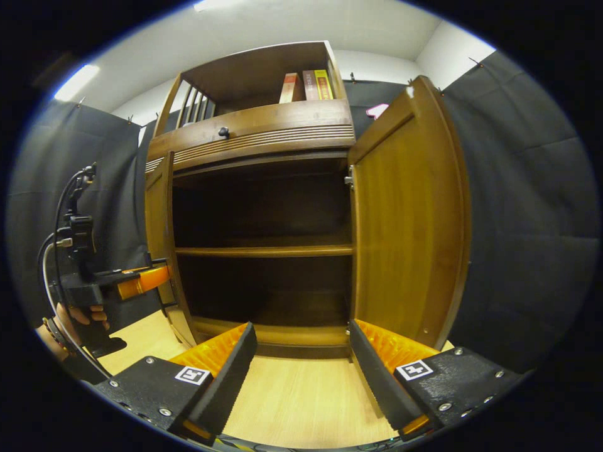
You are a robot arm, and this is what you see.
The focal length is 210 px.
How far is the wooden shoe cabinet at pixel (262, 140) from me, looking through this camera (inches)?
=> Around 16.2in.
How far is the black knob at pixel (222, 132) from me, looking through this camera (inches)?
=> Around 15.8in.
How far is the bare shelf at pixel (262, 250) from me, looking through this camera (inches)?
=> Around 18.1in.
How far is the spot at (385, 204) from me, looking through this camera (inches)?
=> Around 9.6in.
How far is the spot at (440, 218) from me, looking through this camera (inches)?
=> Around 5.1in.
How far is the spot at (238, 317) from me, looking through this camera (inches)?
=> Around 24.2in.
